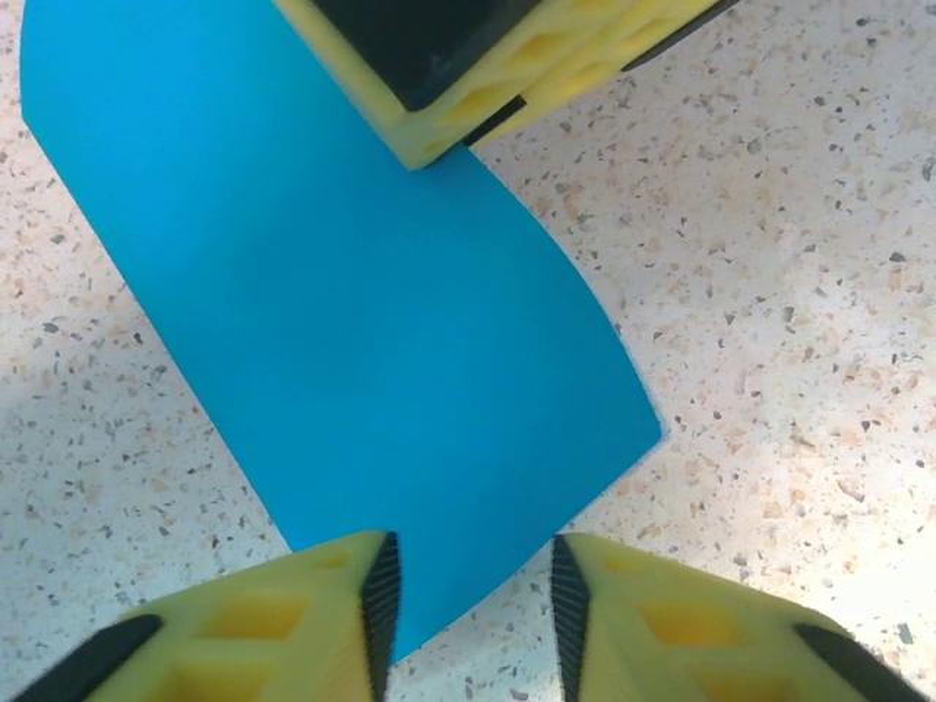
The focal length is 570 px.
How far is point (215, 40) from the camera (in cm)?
15.3
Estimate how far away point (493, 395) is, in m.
0.134
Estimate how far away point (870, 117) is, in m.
0.130
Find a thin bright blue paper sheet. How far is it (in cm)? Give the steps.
Location: (404, 364)
Edges: (172, 355), (479, 164)
Size in pixels = √((479 - 172)² + (355 - 164)²) = 362 px
True size ≈ 9.5 cm
Distance = focal length × true size / size in pixels = 570 × 9.5 / 362 = 15.0 cm
